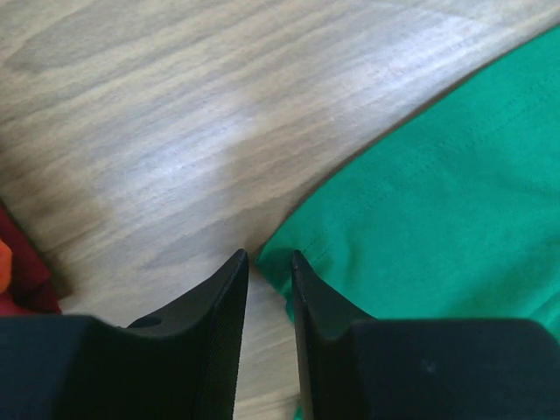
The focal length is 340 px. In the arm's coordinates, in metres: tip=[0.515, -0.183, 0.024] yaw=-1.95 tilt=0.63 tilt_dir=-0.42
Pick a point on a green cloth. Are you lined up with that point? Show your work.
Green cloth: pixel (438, 225)
Going straight down, the gripper lands at: (267, 255)
Offset right in the image ~ 0.076 m
Offset up in the image ~ 0.013 m
Image right, in the arm's axes = (cos(yaw), sin(yaw)) = (cos(-1.95), sin(-1.95)) = (-0.370, -0.929)
Image up, in the arm's axes = (-sin(yaw), cos(yaw)) = (0.929, -0.370)
Move = offset right * image right + offset up * image up = 0.076 * (-0.370, -0.929) + 0.013 * (0.929, -0.370) = (-0.016, -0.075) m
Goal = tip + move = (0.515, -0.183) + (-0.016, -0.075) = (0.499, -0.258) m
Length of the move = sqrt((-0.016)**2 + (-0.075)**2) = 0.077 m
Lined up (within 0.02 m)? 0.077 >= 0.02, so no
